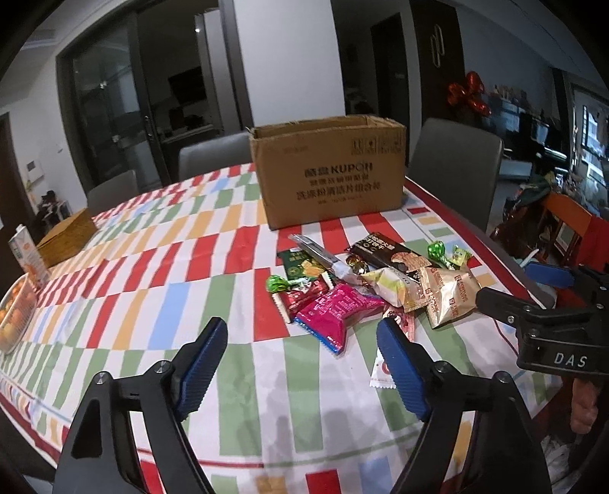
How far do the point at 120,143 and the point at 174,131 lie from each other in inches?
87.08

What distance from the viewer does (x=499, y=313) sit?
4.08 inches

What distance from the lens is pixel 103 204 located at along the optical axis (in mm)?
742

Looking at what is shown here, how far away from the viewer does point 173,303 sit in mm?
274

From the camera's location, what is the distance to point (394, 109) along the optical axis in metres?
2.558

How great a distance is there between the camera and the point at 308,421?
15.1 centimetres

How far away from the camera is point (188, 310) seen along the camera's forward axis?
26.2 cm

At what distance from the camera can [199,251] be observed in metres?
0.359

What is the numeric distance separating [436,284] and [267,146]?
0.868 ft

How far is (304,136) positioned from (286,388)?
0.293m

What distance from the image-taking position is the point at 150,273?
1.087 ft

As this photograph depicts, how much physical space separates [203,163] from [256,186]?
42.4cm

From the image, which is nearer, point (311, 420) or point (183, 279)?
point (311, 420)

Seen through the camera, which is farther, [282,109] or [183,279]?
[282,109]

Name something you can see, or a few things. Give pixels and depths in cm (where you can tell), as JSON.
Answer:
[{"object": "silver stick pack", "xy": [316, 255], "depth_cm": 27.2}, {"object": "open cardboard box", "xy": [327, 171], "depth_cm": 31.9}, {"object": "green packet", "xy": [301, 266], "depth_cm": 28.3}, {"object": "wooden box", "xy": [69, 238]}, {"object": "pink packet", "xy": [335, 312], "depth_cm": 20.5}, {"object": "fruit bowl", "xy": [15, 315]}]

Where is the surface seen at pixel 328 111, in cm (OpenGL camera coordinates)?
(17.2, 94.8, -128.4)

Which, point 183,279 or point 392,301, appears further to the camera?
point 183,279

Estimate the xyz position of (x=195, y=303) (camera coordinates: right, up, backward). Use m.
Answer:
(-0.133, -0.057, -0.269)
